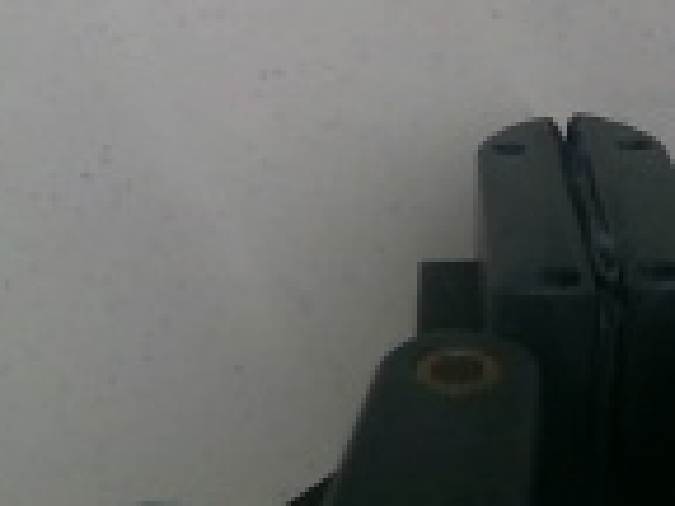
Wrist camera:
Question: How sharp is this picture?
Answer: Blurry and low in detail.

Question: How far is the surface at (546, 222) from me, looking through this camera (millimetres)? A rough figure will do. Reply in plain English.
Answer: Approximately 82 mm.

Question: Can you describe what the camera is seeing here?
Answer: A dark gripper with two closely spaced fingers comes in from the lower right, with a rounded dark part beside it that has a brass-coloured ring. Behind it is a plain, pale greyish surface with a few small dark specks. No separate object is clearly visible on the surface or in the gripper.

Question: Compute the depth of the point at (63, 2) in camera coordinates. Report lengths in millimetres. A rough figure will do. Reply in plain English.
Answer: It's 116 mm away.

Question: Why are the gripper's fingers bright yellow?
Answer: They aren't yellow; the fingers are dark, close to black.

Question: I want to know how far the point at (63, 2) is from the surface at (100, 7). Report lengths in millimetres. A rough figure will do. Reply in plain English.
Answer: roughly 4 mm

